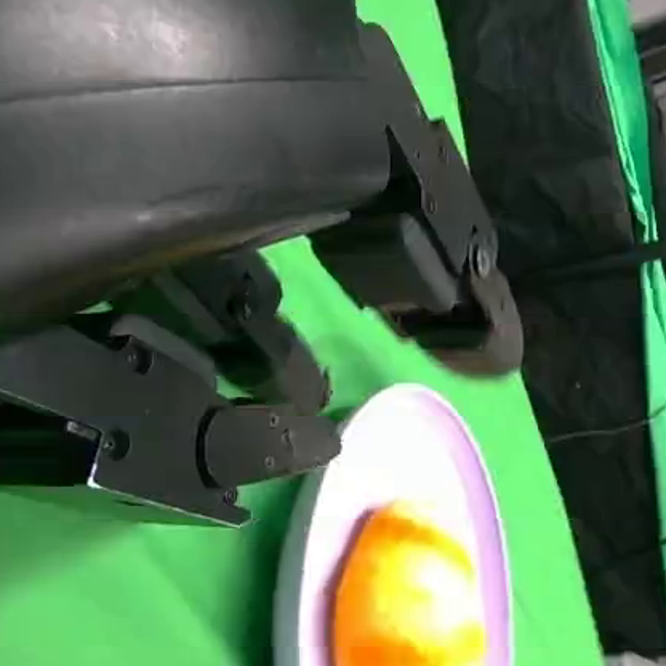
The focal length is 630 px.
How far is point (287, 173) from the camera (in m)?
0.072
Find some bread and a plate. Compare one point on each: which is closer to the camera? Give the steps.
Bread: at (410, 637), depth ~ 21.7 cm
Plate: at (410, 449), depth ~ 31.2 cm
Compare the depths: 21.7 < 31.2
Closer to the camera: bread
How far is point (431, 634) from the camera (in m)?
0.219
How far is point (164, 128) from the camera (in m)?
0.060
